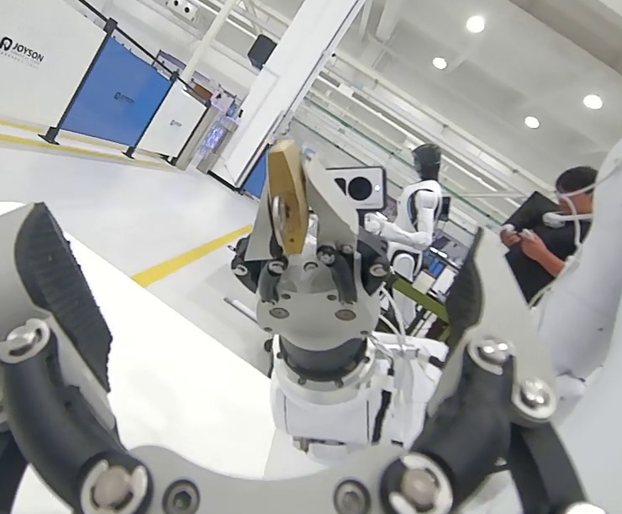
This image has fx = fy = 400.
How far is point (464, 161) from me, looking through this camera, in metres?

6.13 m

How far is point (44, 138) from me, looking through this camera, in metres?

3.04 m

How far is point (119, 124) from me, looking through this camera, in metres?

3.93 m

